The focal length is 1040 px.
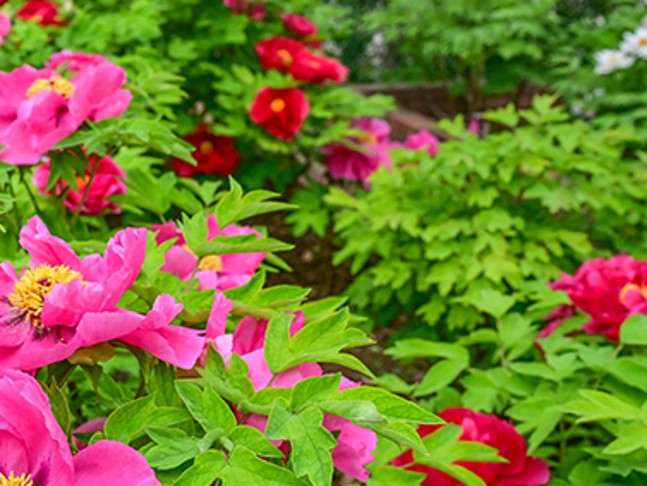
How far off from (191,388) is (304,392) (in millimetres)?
83

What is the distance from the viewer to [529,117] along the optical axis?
2.32 metres

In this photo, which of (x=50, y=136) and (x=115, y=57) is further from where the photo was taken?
(x=115, y=57)

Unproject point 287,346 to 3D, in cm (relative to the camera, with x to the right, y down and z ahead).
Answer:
(-3, 8, 82)

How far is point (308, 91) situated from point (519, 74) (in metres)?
1.79

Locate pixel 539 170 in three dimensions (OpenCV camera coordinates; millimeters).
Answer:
(433, -150, 2226)

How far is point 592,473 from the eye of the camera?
1381 millimetres

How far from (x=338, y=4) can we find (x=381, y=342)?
4.23 metres

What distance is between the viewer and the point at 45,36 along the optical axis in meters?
2.10

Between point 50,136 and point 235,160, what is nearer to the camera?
point 50,136

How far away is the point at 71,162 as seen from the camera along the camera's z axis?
1096 millimetres

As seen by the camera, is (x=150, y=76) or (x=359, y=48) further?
(x=359, y=48)

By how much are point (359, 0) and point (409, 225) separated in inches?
181

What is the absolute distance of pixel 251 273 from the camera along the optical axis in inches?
41.3

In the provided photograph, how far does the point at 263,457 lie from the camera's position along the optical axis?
2.62 ft

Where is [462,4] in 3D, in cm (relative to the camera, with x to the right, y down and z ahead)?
(55, -97, 435)

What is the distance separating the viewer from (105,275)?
2.50 feet

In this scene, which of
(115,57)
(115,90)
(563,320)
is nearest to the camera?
(115,90)

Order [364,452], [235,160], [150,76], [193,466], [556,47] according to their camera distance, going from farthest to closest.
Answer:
[556,47] > [235,160] > [150,76] > [364,452] > [193,466]

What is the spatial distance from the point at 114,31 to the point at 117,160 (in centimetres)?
110

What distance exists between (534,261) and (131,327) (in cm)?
157

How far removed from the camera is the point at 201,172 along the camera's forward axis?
2.65 metres

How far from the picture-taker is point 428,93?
16.0ft
